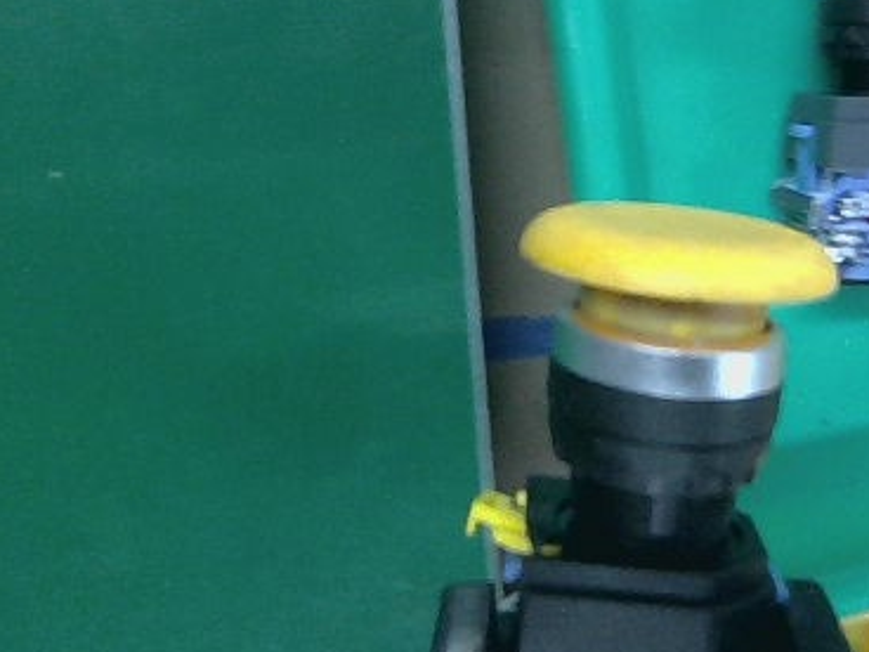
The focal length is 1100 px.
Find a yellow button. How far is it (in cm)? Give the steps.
Pixel: (619, 246)
Edges: (521, 234), (833, 273)
Size in pixels = sqrt((833 - 521)^2 + (273 - 234)^2) = 314 px
True size: about 4.1 cm
Depth = focal length * true size / size in pixels = 1100 * 4.1 / 314 = 14.4 cm
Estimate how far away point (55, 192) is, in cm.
16.7
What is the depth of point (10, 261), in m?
0.17
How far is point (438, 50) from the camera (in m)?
0.17
